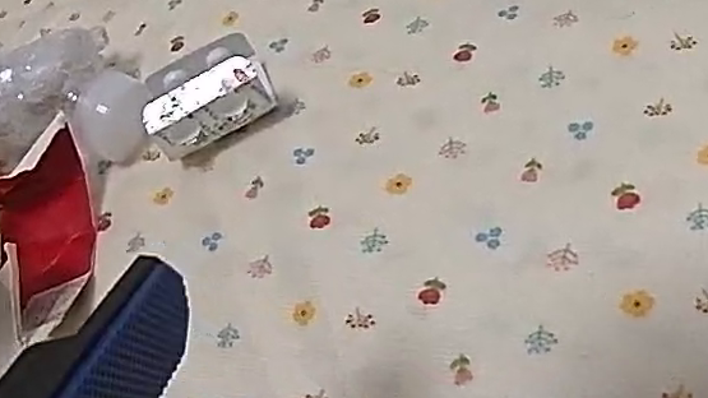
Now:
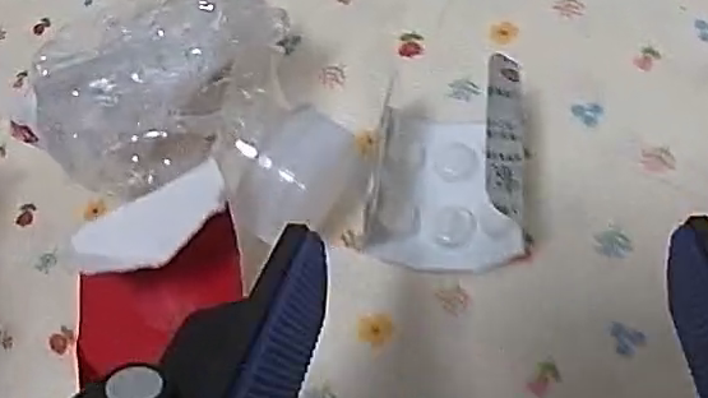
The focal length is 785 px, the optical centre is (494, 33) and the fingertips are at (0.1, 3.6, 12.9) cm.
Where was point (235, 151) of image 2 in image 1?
[64, 103]
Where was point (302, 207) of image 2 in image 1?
[107, 126]
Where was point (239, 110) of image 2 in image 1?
[73, 81]
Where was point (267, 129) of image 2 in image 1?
[87, 84]
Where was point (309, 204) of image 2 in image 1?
[110, 124]
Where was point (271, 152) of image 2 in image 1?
[90, 96]
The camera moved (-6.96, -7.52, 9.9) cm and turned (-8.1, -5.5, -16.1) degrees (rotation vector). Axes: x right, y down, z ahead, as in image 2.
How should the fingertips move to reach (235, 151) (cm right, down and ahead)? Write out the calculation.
Match in image 1: (64, 103)
Lens distortion: large, but it has little effect on this depth
Corrected for the turn = (64, 103) rotated by (8.1, 5.5, 16.1) degrees = (166, -115)
Disparity in y = -115 - 151 = -266 px
Pixels from centre = -115 - 33 = -148 px
Depth = (focal length * move down - pixels from centre * move ahead) / disparity = (785 * (-7.52) - (-148) * 9.9) / (-266) = (-5903.2 - (-1465.2)) / (-266) = -4438 / (-266) = 16.7 cm
Right of the camera ~ -5.8 cm
Down from the camera ~ 2.6 cm
Offset = (right, down, depth) - fingertips = (-5.8, 2.6, 16.7) - (0.1, 3.6, 12.9) = (-5.9, -1.0, 3.8) cm
Between the fingers? no
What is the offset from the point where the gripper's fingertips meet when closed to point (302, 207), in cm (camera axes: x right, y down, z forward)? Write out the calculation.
Match in image 1: (107, 126)
Lens distortion: large, but it has little effect on this depth
Corrected for the turn = (107, 126) rotated by (8.1, 5.5, 16.1) degrees = (200, -82)
Disparity in y = -82 - 207 = -289 px
Pixels from centre = -82 - 33 = -115 px
Depth = (focal length * move down - pixels from centre * move ahead) / disparity = (785 * (-7.52) - (-115) * 9.9) / (-289) = (-5903.2 - (-1138.5)) / (-289) = -4764.7 / (-289) = 16.5 cm
Right of the camera ~ -4.2 cm
Down from the camera ~ 3.8 cm
Offset = (right, down, depth) - fingertips = (-4.2, 3.8, 16.5) - (0.1, 3.6, 12.9) = (-4.3, 0.2, 3.6) cm
Between the fingers? no
